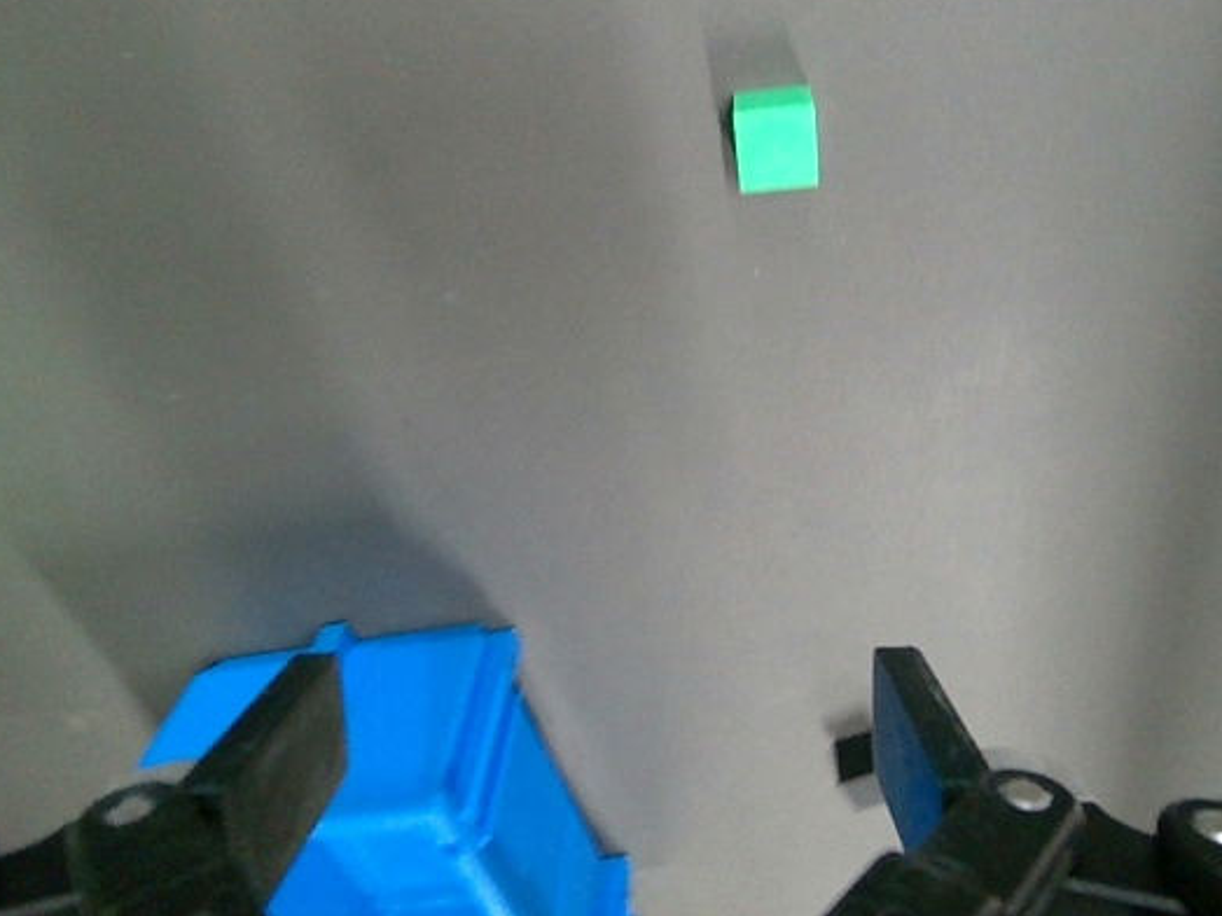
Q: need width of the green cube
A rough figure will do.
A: 35mm or so.
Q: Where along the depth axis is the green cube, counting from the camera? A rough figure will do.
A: I'd say 388mm.
